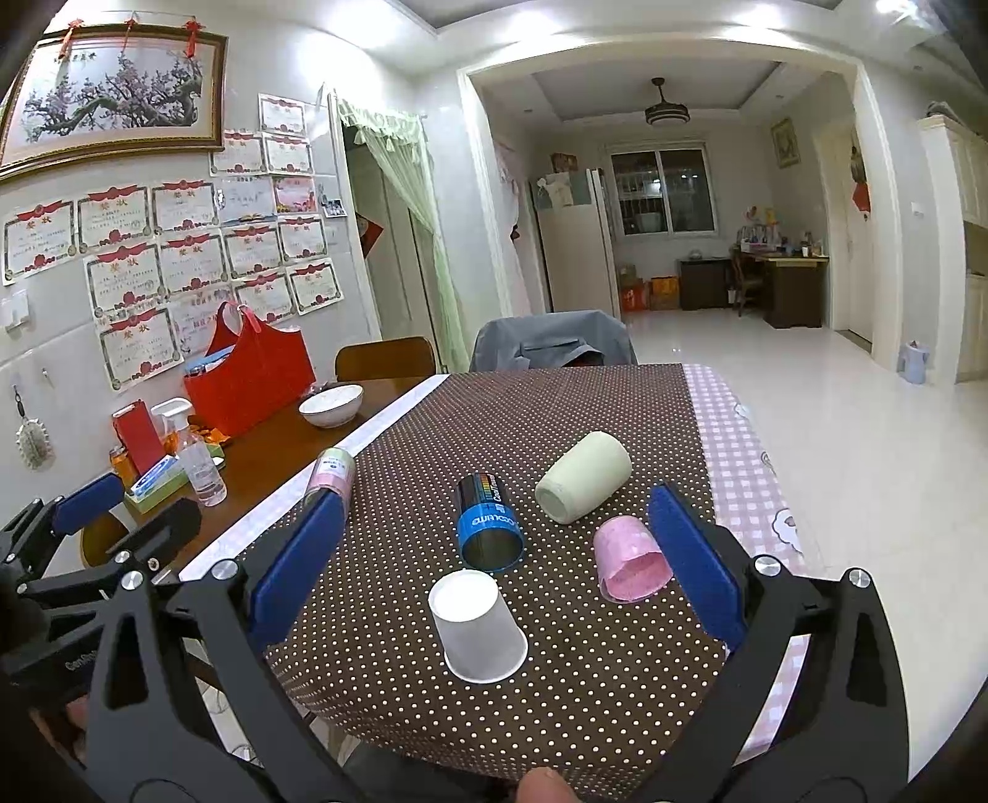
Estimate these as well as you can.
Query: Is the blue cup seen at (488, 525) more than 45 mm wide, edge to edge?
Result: yes
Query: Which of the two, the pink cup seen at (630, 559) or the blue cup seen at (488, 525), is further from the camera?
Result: blue cup
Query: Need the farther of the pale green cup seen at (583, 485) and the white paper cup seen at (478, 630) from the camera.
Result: pale green cup
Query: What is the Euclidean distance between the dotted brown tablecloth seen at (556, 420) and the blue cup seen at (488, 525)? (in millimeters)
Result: 350
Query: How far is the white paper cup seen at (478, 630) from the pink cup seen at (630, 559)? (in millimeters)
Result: 138
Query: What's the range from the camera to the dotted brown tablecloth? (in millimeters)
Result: 676
